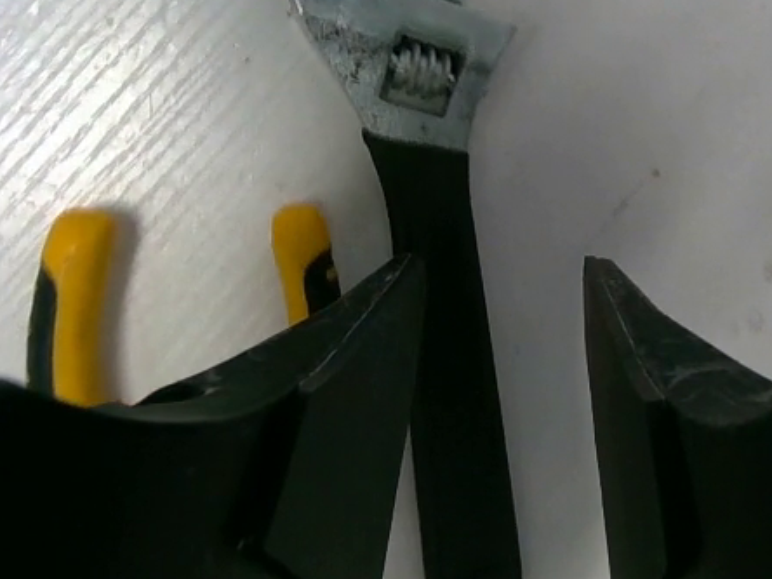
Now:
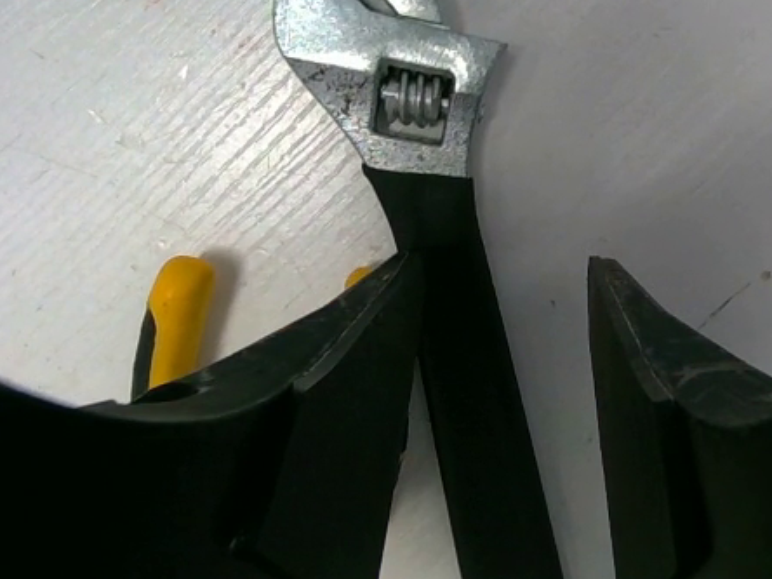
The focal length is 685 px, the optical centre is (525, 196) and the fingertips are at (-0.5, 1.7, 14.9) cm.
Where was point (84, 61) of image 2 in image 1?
out of view
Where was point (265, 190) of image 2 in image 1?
[150, 135]
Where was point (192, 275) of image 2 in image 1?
[94, 229]
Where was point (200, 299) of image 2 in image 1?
[104, 255]
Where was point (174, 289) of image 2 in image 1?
[76, 244]
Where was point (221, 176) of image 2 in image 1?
[96, 124]
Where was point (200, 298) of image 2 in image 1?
[104, 253]
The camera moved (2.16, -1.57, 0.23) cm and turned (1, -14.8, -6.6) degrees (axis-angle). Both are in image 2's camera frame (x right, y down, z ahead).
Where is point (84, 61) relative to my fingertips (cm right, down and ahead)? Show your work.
Same point in image 1: out of view, so can't triangulate
Depth by eye ≈ 15.2 cm
Right of the camera = (x − centre x) × depth / focal length = (84 − 525) × 15.2 / 685 = -9.8 cm
Down from the camera = (y − centre y) × depth / focal length = (61 − 196) × 15.2 / 685 = -3.0 cm
From the fingertips = (right, down, depth) − fingertips = (-9.8, -3.0, 15.2) − (-0.5, 1.7, 14.9) = (-9.3, -4.7, 0.3) cm
Would closing now pinch that exact spot? no
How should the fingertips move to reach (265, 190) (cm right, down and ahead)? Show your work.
Same point in image 1: (150, 135)
Lens distortion: small
With the camera's turn undone = (150, 135) rotated by (-1, 14.8, 6.6) degrees = (363, 123)
Parallax in x = 363 − 265 = 98 px
Pixels from centre = 363 − 525 = -162 px
Depth = (focal length × move right − pixels from centre × move ahead) / parallax = (685 × 2.16 − (-162) × 0.23) / 98 = (1479.6 − (-37.26)) / 98 = 1516.86 / 98 = 15.5 cm
Right of the camera = (x − centre x) × depth / focal length = (265 − 525) × 15.5 / 685 = -5.9 cm
Down from the camera = (y − centre y) × depth / focal length = (190 − 196) × 15.5 / 685 = -0.1 cm
From the fingertips = (right, down, depth) − fingertips = (-5.9, -0.1, 15.5) − (-0.5, 1.7, 14.9) = (-5.4, -1.8, 0.6) cm
Would closing now pinch that exact spot? no
